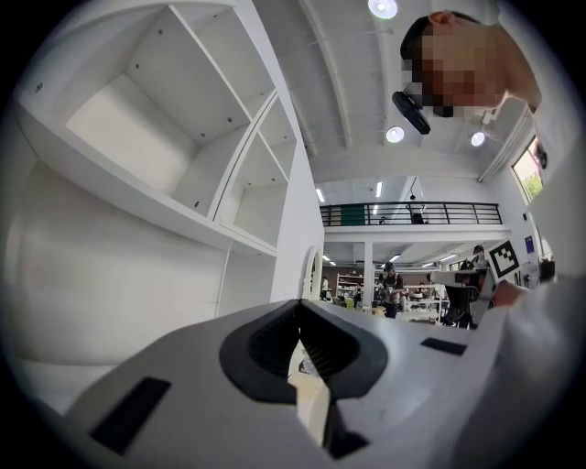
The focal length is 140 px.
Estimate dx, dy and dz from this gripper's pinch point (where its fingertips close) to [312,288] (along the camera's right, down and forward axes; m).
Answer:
(0.219, 0.665, 1.623)

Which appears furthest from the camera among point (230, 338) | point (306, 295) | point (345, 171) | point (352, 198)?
point (352, 198)

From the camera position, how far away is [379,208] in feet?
13.196

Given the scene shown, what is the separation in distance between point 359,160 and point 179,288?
5.623 metres

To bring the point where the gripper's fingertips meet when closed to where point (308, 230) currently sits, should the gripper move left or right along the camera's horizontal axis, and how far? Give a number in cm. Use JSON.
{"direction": "right", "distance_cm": 13.7}

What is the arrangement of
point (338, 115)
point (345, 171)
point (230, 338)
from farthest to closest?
point (345, 171)
point (338, 115)
point (230, 338)

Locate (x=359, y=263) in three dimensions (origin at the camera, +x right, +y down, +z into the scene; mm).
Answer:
(2710, 1271, 5484)

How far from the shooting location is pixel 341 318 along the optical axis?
74 millimetres

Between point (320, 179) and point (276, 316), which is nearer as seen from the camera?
point (276, 316)

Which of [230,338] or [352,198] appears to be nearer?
[230,338]

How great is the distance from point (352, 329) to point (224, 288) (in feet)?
1.978

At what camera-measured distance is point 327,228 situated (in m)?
4.071

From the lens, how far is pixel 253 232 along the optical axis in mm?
555

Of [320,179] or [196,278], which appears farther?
[320,179]

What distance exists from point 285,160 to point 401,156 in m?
5.287

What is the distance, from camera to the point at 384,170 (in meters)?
4.066

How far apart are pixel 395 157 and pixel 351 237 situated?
130.08 inches

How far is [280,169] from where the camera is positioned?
51.3 cm

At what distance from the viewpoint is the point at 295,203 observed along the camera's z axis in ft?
3.949

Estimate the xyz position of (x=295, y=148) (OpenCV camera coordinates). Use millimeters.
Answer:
(0, -441, 655)

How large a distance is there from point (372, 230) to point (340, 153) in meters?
3.157

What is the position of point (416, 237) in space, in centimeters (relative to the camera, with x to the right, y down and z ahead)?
(336.7, 12.0, 313.8)

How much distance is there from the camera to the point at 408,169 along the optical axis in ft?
11.980

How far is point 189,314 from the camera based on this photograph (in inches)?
15.71

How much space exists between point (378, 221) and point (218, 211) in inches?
182.81

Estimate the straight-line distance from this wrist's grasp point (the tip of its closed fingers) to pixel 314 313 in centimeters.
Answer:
2.5

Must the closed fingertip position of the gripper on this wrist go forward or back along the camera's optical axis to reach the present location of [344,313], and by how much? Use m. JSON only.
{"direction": "back", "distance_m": 0.030}
